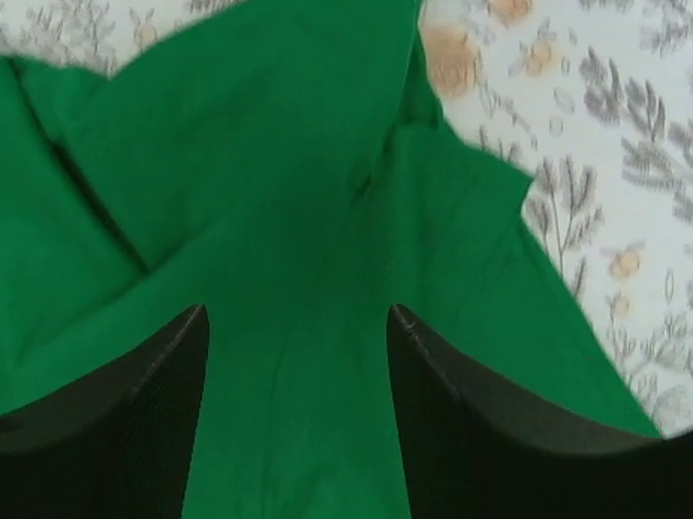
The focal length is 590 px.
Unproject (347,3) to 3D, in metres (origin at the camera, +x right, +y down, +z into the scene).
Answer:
(0.001, -0.104, 0.236)

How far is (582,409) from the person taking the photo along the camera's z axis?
278 millimetres

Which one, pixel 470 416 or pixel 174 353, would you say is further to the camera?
pixel 174 353

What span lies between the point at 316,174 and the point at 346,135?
0.020m

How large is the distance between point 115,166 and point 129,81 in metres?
0.035

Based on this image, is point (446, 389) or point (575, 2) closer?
point (446, 389)

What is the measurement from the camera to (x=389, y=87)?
238 millimetres

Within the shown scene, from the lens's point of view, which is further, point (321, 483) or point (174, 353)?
point (321, 483)

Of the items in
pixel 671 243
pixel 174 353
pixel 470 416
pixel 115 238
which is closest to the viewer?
pixel 470 416

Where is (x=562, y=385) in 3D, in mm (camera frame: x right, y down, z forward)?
(97, 57, 276)

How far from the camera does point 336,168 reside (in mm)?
243

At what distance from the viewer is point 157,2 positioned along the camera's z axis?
0.247 m

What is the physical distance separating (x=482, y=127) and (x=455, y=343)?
0.097 meters

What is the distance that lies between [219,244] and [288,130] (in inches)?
2.18

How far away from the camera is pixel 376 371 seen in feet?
0.849

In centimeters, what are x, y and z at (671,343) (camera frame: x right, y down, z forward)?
(14.7, 3.8, 27.8)

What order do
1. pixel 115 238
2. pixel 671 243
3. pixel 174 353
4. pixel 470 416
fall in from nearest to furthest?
pixel 470 416
pixel 174 353
pixel 115 238
pixel 671 243

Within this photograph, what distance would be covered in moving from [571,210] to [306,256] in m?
0.120

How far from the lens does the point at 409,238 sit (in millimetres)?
259

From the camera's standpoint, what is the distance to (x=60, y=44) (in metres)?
0.248

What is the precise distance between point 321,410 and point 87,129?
0.511 feet

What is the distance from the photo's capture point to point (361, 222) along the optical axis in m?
0.253

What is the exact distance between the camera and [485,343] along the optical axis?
10.72 inches
